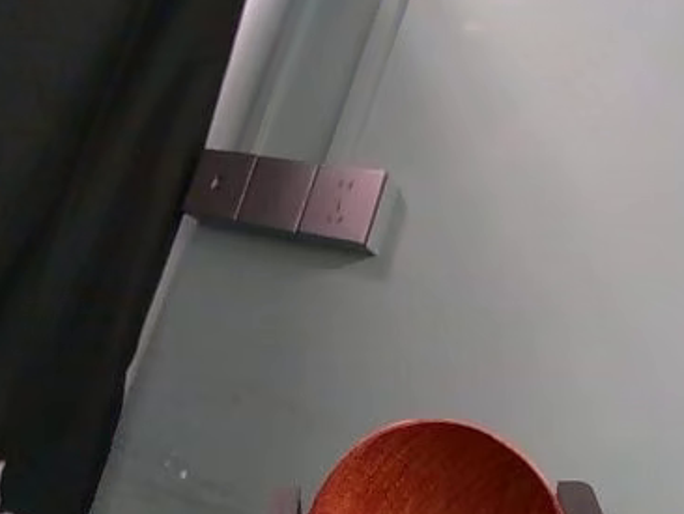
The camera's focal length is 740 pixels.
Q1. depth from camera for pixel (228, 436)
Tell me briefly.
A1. Seen from the camera, pixel (228, 436) lies at a depth of 32.6 inches.

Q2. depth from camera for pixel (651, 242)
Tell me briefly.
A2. Seen from the camera, pixel (651, 242) lies at a depth of 27.3 inches.

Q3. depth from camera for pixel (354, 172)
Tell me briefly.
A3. Seen from the camera, pixel (354, 172) lies at a depth of 32.3 inches.

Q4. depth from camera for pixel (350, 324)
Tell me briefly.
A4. Seen from the camera, pixel (350, 324) lies at a depth of 31.7 inches.

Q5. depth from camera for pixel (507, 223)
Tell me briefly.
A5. Seen from the camera, pixel (507, 223) lies at a depth of 30.1 inches.

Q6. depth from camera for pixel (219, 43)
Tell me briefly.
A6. Seen from the camera, pixel (219, 43) lies at a depth of 38.2 inches.

